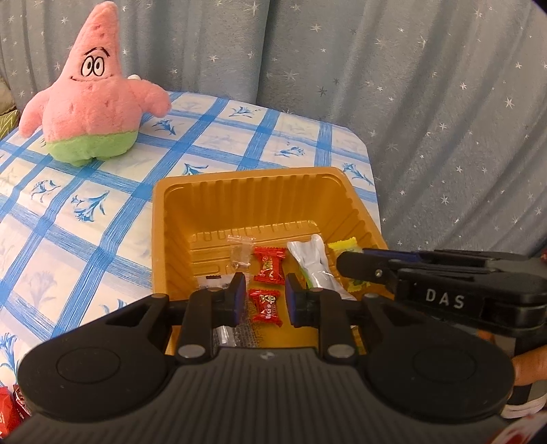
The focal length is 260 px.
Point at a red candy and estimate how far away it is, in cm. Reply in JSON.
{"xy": [265, 305], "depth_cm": 22.6}
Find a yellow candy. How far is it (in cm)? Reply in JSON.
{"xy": [344, 247], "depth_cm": 19.4}
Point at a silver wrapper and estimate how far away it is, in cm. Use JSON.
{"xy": [313, 263], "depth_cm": 25.8}
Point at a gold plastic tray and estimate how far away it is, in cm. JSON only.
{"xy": [246, 191], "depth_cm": 27.3}
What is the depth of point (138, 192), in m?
0.32
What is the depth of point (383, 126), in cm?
54.7
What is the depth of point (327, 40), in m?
0.46
